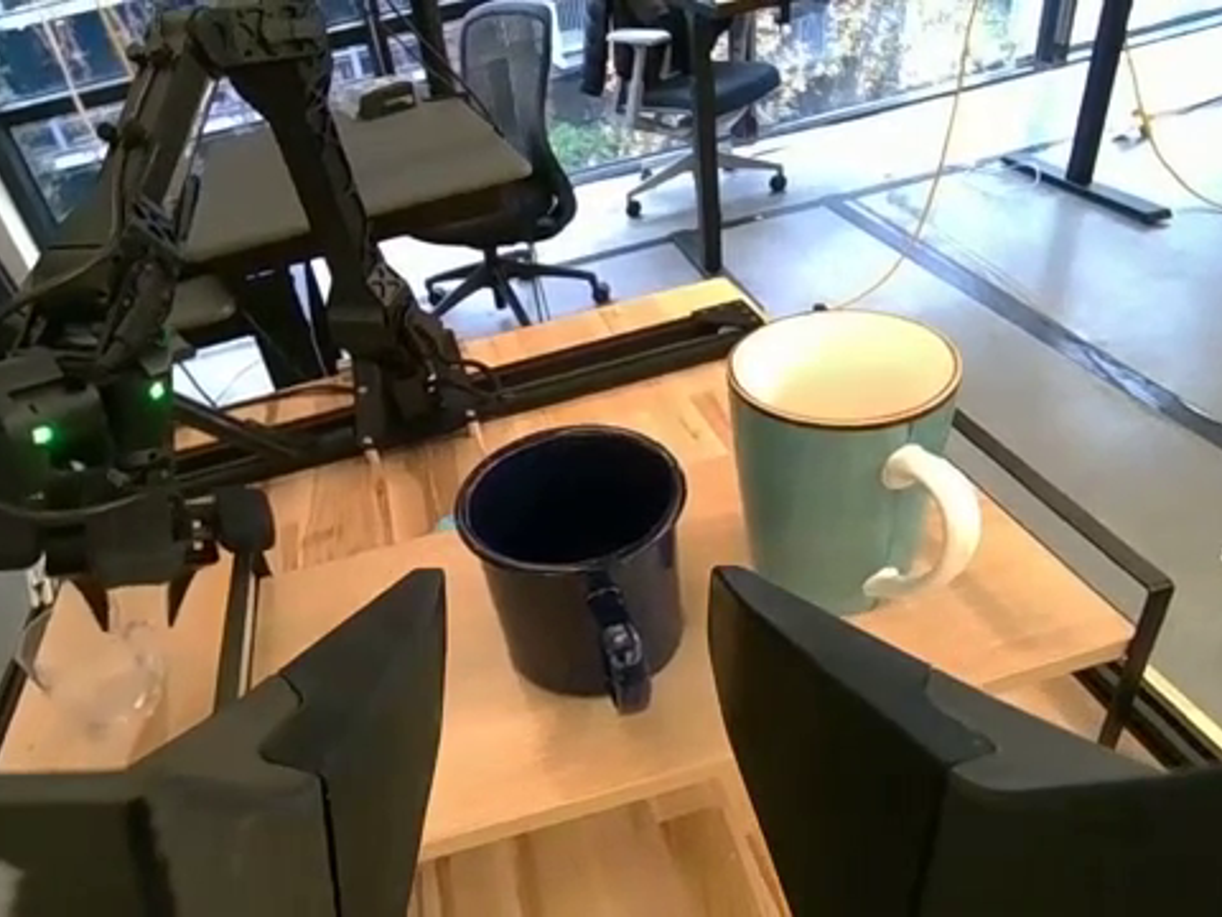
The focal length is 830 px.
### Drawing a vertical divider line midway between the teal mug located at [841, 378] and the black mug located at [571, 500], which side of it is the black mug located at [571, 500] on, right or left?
Left

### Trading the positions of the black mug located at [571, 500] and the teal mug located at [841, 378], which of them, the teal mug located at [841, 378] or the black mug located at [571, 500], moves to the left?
The teal mug

